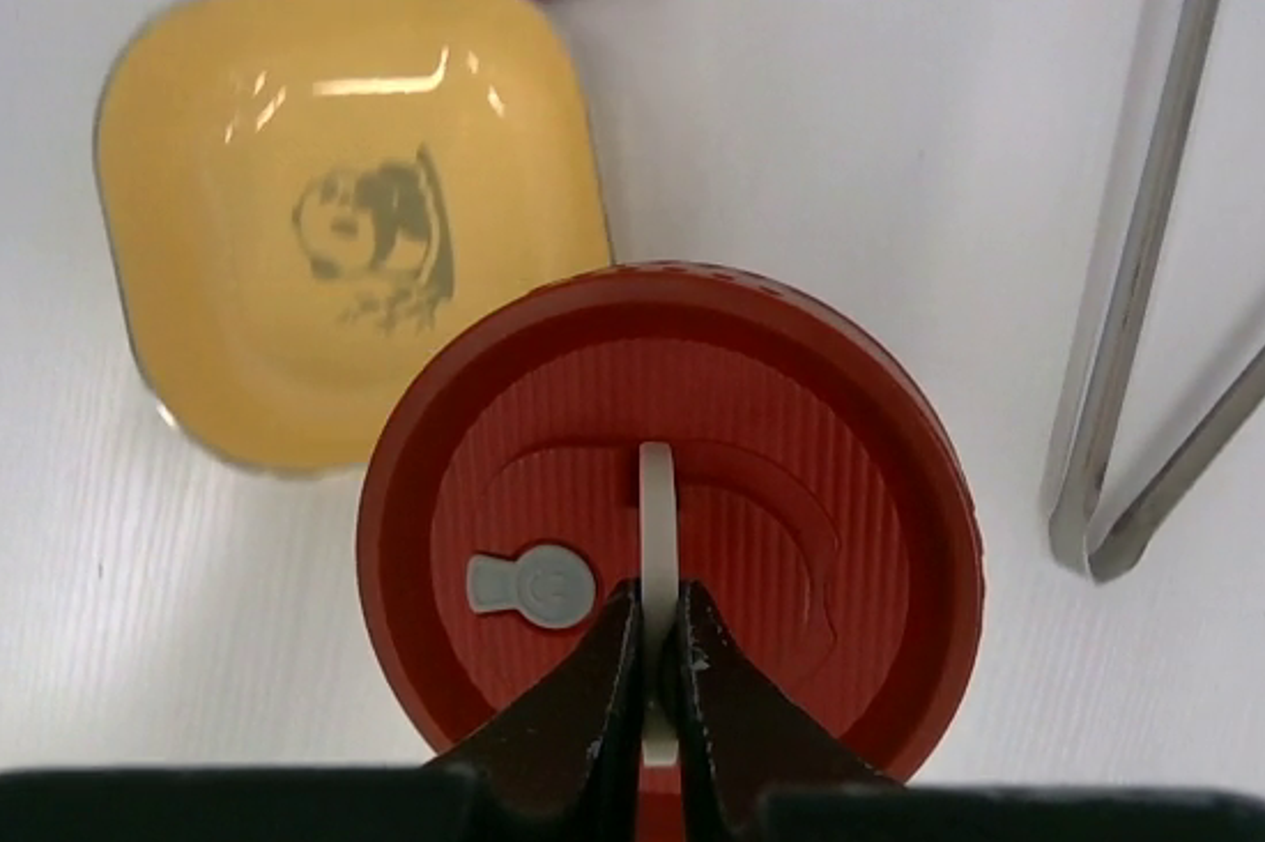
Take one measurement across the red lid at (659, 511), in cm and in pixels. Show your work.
Physical size: about 10.9 cm
Edge pixels: (364, 491), (979, 534)
Size in the image = sqrt((979 - 364)^2 + (534 - 491)^2) = 617 px
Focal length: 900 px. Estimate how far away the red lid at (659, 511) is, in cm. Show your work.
Distance from the camera = focal length * physical size / size in the image = 900 * 10.9 / 617 = 15.9 cm
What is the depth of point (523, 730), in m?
0.09
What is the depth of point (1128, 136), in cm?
30.6
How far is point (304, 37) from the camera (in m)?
0.27
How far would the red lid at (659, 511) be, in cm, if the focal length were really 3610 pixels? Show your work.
Distance from the camera = focal length * physical size / size in the image = 3610 * 10.9 / 617 = 63.8 cm
